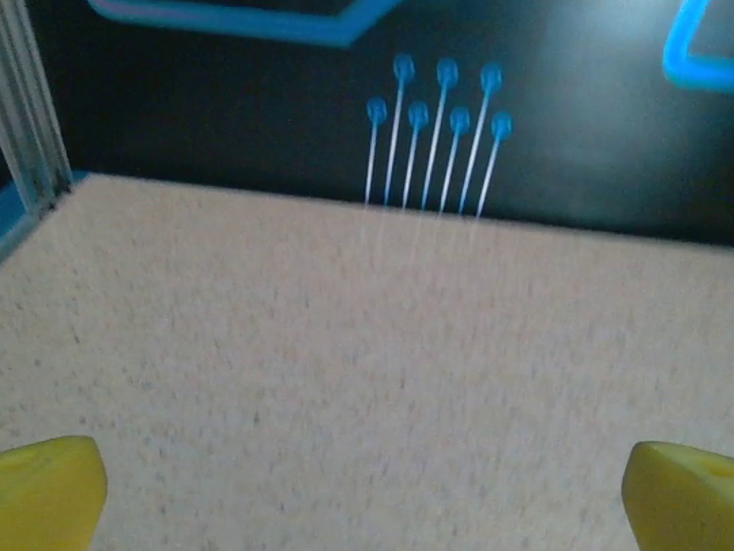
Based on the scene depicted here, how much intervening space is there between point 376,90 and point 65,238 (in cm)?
28.7

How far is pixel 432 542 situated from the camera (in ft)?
0.872

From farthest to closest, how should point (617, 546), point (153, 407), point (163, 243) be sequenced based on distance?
point (163, 243) → point (153, 407) → point (617, 546)

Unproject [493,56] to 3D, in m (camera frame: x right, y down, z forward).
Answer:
(0.103, -0.179, 0.432)

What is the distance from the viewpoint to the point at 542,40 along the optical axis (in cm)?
42.3

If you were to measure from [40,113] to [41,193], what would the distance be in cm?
7.4

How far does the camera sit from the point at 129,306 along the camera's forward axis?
14.57 inches

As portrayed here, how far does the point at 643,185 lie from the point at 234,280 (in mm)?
381

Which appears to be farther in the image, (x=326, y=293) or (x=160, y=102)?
(x=160, y=102)

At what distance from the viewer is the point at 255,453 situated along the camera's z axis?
29.3cm

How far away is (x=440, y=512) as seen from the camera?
27.8 cm

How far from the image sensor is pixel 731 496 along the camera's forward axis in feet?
0.231

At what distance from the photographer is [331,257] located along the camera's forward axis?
0.437 metres

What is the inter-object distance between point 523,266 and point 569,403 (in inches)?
5.59

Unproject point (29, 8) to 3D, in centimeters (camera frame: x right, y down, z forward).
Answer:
(-28.6, -22.6, 43.5)

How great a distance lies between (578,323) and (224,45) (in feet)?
1.200

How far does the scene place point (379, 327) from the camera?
37.9 centimetres

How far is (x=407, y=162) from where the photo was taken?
0.495 metres

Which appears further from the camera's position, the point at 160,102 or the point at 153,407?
the point at 160,102

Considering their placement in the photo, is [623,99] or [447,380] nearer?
[447,380]

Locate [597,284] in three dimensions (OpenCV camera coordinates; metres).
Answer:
(0.192, 0.007, 0.443)

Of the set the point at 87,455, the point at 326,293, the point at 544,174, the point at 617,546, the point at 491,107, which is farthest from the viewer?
the point at 544,174

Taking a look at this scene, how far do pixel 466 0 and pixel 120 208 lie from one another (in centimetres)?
33.8
